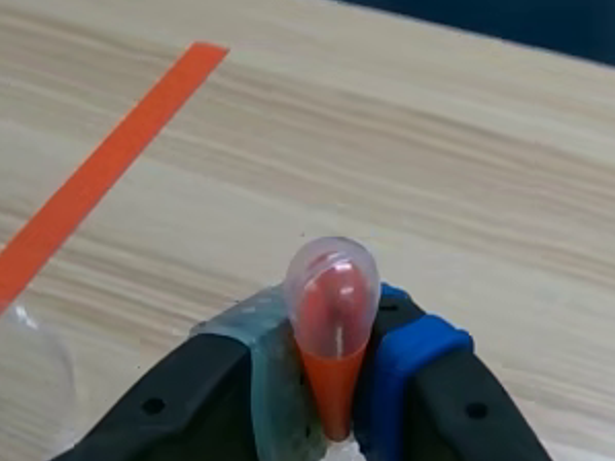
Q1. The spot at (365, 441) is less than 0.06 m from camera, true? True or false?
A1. False

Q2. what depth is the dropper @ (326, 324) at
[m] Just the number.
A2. 0.101

